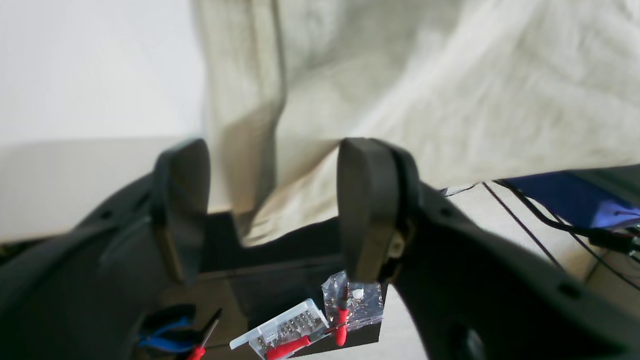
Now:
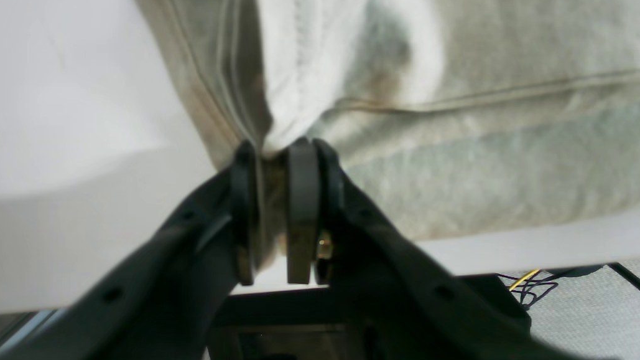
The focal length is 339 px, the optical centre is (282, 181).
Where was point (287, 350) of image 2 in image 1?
[185, 300]
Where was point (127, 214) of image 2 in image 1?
[11, 123]
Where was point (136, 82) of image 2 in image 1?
out of view
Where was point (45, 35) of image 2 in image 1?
out of view
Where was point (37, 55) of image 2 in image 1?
out of view
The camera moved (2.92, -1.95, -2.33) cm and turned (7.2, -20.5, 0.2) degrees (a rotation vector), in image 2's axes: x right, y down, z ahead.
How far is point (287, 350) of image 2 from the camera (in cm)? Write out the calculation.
Match in image 1: (185, 300)
Lens distortion: small
Corrected for the turn = (185, 300) rotated by (-7.2, 20.5, -0.2) degrees = (308, 345)
Disparity in x = 308 - 287 = 21 px
Pixels from centre = 308 - 282 = 26 px
Depth = (focal length * move right - pixels from centre * move ahead) / disparity = (339 * 2.92 - 26 * (-2.33)) / 21 = (989.88 - (-60.58)) / 21 = 1050.46 / 21 = 50.0 cm
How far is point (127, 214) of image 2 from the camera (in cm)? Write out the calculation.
Match in image 1: (11, 123)
Lens distortion: small
Corrected for the turn = (11, 123) rotated by (-7.2, 20.5, -0.2) degrees = (173, 173)
Disparity in x = 173 - 127 = 46 px
Pixels from centre = 173 - 282 = -109 px
Depth = (focal length * move right - pixels from centre * move ahead) / disparity = (339 * 2.92 - (-109) * (-2.33)) / 46 = (989.88 - 253.97) / 46 = 735.91 / 46 = 16.0 cm
